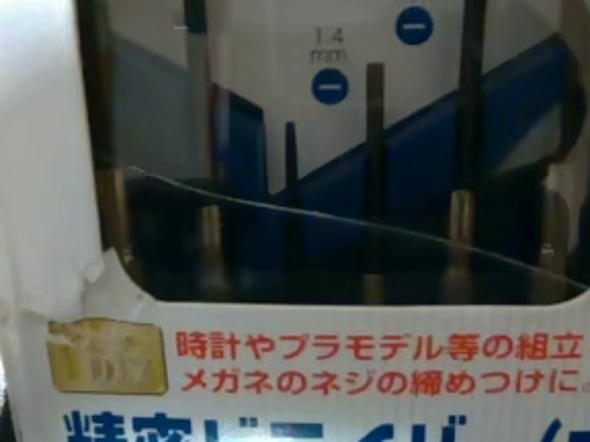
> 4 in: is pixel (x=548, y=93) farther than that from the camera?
No.
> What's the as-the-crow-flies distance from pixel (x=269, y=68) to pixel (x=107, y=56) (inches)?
0.7
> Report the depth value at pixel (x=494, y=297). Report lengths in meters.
0.065
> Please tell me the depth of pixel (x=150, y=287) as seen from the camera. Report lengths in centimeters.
6.8
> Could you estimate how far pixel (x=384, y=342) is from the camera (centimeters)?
6.6
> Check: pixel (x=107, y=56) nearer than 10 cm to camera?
Yes.
